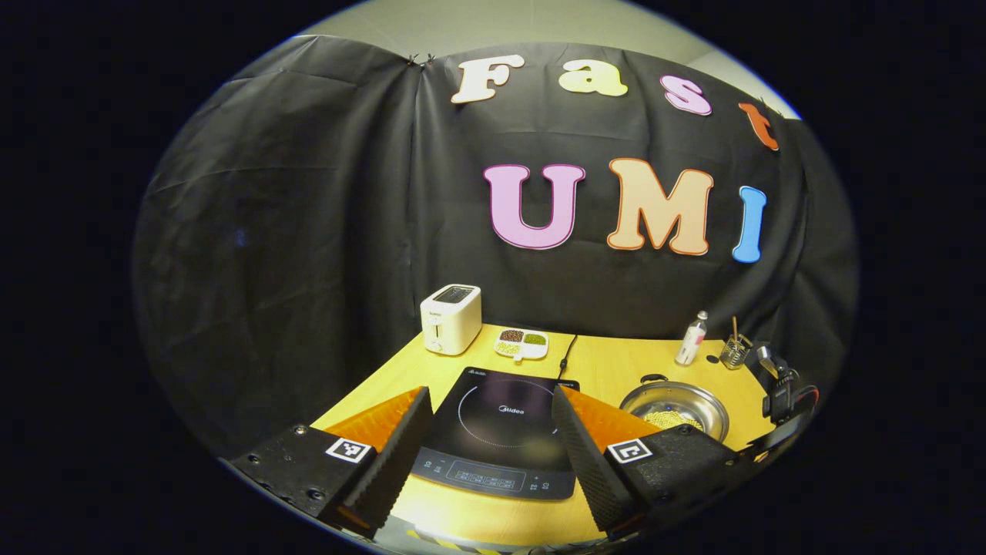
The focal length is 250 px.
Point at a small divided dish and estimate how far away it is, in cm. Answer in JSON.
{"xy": [521, 344], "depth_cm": 71.0}
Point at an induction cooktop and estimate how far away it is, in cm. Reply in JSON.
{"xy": [491, 453], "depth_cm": 29.6}
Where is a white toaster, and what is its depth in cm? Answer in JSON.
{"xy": [450, 309], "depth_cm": 62.3}
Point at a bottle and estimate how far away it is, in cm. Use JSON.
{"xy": [696, 328], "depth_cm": 49.7}
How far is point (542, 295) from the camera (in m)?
0.794
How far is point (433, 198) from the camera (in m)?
0.812
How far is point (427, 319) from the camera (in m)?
0.632
